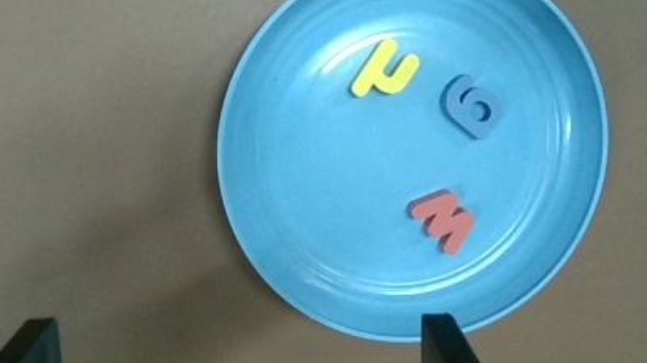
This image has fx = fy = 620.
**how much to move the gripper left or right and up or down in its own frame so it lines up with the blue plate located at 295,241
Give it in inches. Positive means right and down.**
0.8, 1.2

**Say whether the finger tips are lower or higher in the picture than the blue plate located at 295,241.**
lower

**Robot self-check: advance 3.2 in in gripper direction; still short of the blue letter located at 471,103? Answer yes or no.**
yes

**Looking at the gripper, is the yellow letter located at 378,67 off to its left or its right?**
right

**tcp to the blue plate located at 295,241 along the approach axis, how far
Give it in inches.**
5.9

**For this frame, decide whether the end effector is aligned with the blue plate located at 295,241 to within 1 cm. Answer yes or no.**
no

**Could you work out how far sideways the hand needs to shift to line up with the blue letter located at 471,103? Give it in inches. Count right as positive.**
4.3

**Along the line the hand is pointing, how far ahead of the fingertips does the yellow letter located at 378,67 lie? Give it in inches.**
6.0

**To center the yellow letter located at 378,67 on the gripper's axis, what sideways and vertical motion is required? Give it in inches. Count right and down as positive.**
2.4, -2.3

